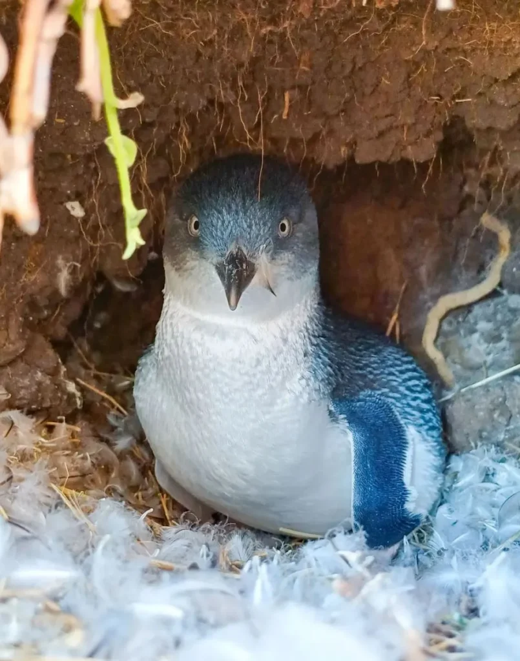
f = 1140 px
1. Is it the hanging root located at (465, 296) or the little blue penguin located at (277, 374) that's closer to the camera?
Measured from the camera, the closer of the hanging root located at (465, 296) and the little blue penguin located at (277, 374) is the little blue penguin.
